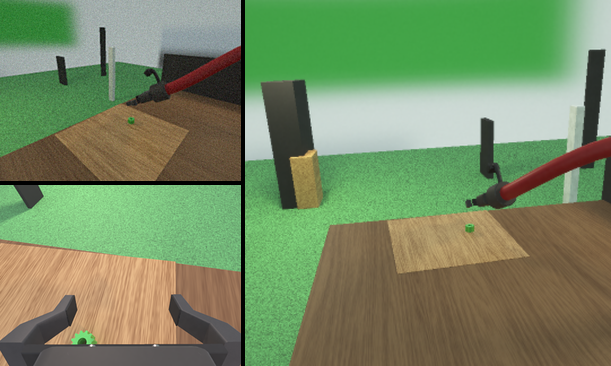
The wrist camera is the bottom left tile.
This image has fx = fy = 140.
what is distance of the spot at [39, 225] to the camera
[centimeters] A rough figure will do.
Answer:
approximately 148 centimeters
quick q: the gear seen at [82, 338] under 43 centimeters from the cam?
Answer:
yes
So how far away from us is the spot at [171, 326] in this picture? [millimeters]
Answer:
approximately 192 millimeters
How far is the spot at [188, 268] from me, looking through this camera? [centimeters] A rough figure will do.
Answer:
approximately 24 centimeters
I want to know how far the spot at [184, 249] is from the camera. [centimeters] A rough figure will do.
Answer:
approximately 115 centimeters
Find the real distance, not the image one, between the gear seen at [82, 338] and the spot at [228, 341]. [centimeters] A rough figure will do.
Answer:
approximately 15 centimeters
